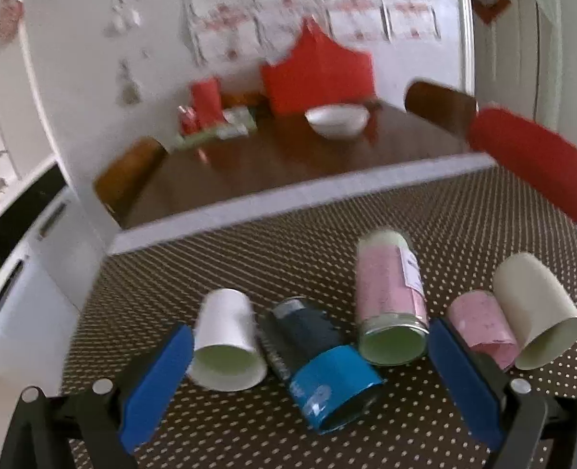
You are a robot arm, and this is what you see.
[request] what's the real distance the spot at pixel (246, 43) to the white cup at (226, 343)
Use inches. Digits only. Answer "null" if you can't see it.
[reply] 42.4
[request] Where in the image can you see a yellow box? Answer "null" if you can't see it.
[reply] null
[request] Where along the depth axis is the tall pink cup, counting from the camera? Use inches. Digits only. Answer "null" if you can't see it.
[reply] 8.7
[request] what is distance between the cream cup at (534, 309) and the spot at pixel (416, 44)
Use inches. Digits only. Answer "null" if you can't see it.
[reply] 49.3
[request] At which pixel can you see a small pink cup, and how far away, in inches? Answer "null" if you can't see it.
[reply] (480, 332), 7.1 inches
